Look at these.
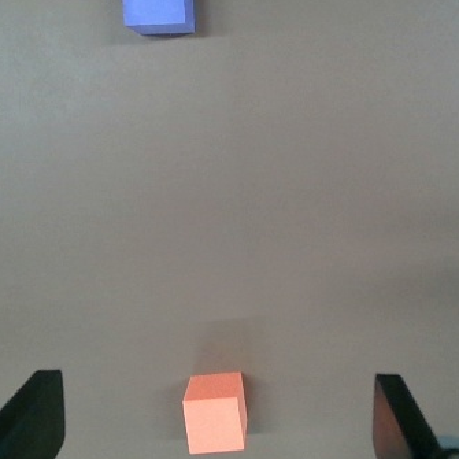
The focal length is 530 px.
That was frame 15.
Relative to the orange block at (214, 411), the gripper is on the right.
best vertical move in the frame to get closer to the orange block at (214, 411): down
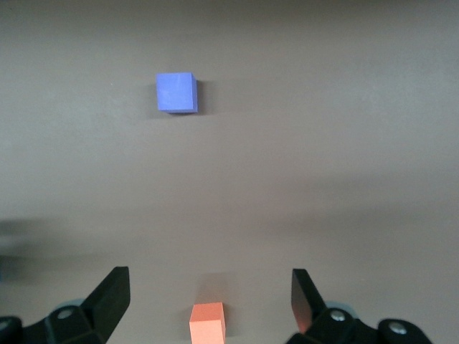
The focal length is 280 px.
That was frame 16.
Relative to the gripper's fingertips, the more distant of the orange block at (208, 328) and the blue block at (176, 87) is the orange block.
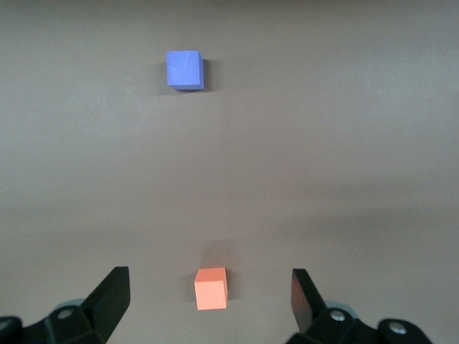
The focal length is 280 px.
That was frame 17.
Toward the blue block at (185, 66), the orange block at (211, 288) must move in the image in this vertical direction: up.
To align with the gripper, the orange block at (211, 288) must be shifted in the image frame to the right.
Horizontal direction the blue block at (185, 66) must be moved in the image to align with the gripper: right.
